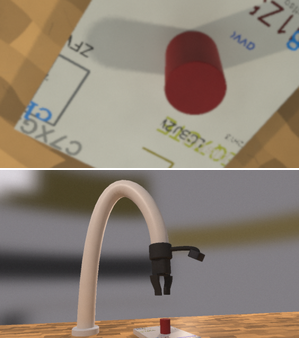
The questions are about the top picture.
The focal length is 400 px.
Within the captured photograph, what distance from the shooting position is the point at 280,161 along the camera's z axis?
0.945ft

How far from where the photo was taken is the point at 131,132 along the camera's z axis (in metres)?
0.262

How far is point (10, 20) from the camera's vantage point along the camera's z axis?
245mm

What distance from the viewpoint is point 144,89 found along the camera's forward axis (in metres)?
0.246
